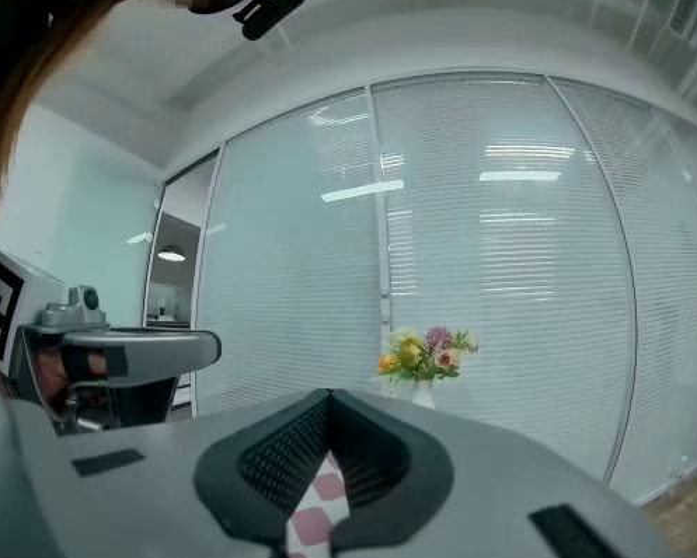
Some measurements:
> How far away does pixel <463, 351> sit from the point where this was shot?
47.0 centimeters
> distance from pixel <253, 112> to pixel <247, 276>?
125.3 centimeters
> how far apart pixel <410, 354> and pixel <463, 351>
13.5 centimeters
> From where this photo was taken, how far away is pixel <410, 354>?
53.5 centimeters
> Is pixel <247, 276> nearer than 200 centimeters to the camera or not? Answer yes or no.
yes
> Distance of pixel <302, 153> from the lens?
102.1 centimeters
> So is pixel <223, 234> further from the camera than 50 centimeters, would you say? Answer yes or no.
yes
